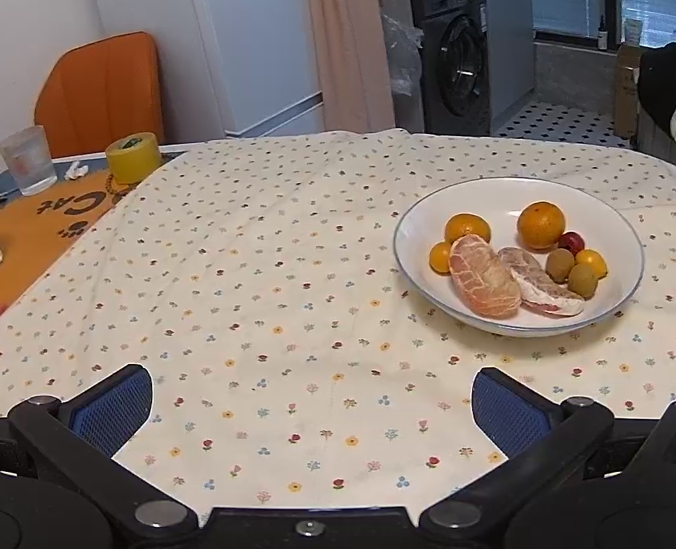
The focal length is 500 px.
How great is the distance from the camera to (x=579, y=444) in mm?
75

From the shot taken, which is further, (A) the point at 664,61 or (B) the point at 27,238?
(A) the point at 664,61

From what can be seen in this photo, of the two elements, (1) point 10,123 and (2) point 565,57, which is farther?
(2) point 565,57

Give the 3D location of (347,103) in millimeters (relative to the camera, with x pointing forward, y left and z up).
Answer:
(1394, -29, 495)

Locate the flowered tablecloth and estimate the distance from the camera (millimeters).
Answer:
(269, 277), 448 millimeters

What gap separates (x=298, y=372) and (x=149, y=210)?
1.079 feet

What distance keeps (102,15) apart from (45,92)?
0.29m

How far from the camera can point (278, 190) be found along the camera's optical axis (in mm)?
580

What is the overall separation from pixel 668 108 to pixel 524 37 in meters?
1.65

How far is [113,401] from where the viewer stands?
0.10m

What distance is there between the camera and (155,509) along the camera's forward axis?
57 mm

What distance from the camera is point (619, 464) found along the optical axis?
0.08 m

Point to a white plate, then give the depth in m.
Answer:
[624,230], 0.372 m

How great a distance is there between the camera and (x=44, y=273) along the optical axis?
1.626 ft

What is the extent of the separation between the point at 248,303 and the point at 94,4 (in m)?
1.34

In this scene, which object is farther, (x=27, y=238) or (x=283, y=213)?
(x=27, y=238)

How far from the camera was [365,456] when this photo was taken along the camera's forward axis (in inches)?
11.36

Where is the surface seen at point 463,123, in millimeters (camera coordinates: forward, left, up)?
(2034, -542, 641)

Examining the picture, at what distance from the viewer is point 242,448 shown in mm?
303
